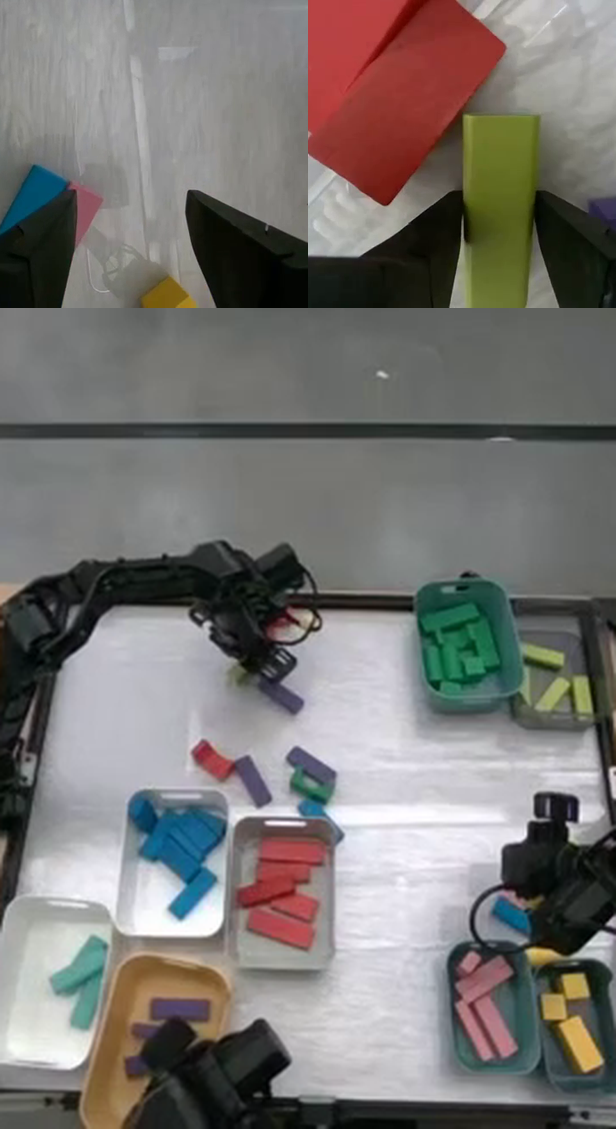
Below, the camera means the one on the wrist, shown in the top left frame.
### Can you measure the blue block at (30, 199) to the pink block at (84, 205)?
Around 0.035 m

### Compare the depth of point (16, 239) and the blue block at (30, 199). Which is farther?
The blue block at (30, 199)

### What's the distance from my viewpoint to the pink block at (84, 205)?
Around 0.181 m

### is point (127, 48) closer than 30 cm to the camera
Yep

